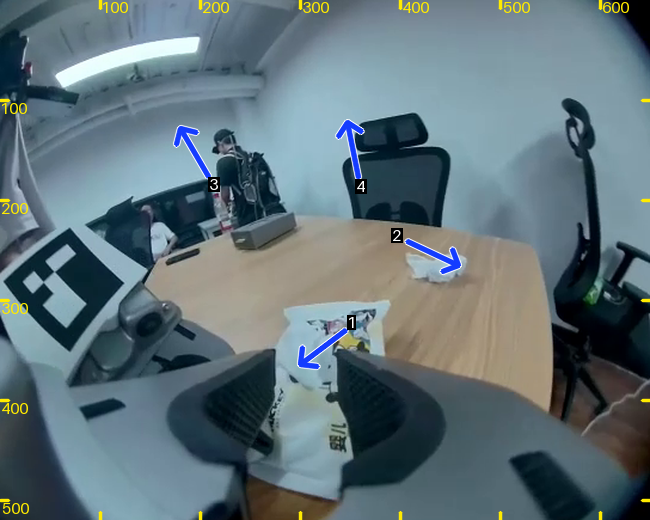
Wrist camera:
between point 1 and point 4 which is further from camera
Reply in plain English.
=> I'd go with point 4.
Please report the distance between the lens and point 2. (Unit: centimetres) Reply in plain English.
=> It's roughly 26 centimetres from the lens.
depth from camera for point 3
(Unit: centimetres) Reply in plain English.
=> 180 centimetres, roughly.
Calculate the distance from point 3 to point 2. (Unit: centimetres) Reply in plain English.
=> My estimate is 336 centimetres.
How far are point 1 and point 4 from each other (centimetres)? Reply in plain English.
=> My estimate is 180 centimetres.
